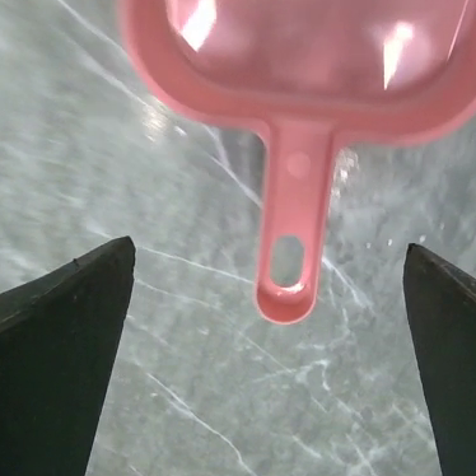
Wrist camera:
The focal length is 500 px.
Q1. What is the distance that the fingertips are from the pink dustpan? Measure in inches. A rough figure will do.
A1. 4 inches.

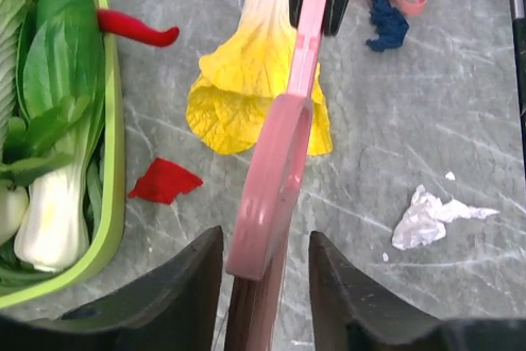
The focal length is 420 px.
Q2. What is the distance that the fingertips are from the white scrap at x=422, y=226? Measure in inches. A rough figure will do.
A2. 11 inches.

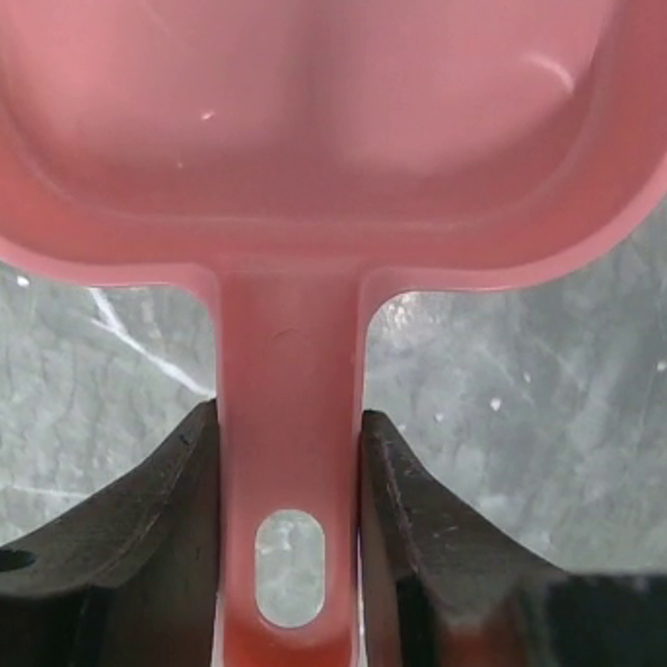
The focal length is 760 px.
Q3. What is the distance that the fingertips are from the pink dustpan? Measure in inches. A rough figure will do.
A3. 3 inches.

